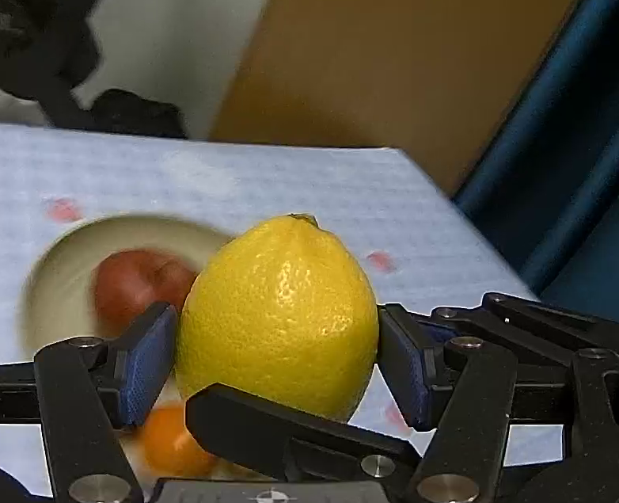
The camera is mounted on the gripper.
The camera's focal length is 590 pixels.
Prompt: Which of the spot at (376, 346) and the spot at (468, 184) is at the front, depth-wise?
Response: spot at (376, 346)

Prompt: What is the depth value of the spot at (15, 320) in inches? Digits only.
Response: 12.1

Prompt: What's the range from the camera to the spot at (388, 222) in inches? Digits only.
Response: 22.3

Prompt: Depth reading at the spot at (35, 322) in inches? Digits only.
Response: 11.7

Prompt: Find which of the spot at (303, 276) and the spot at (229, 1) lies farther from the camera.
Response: spot at (229, 1)

